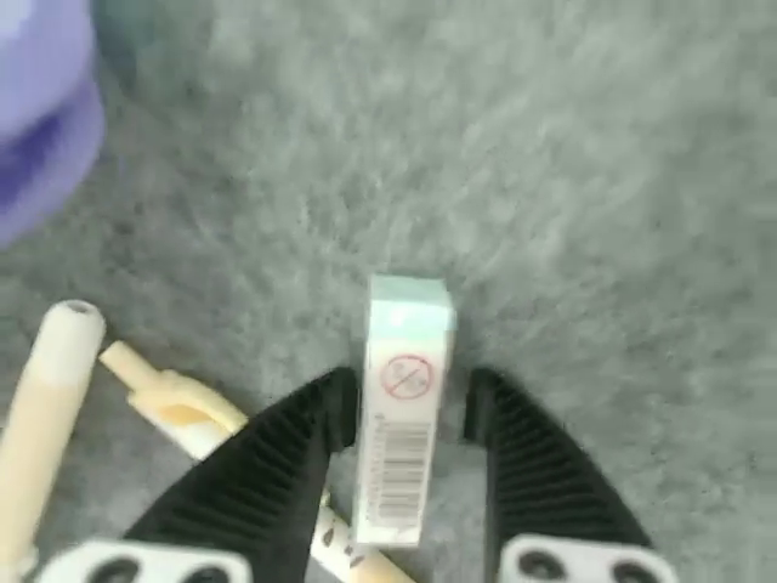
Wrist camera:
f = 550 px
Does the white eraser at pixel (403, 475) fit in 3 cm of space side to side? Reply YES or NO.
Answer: YES
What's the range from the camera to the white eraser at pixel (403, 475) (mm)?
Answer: 121
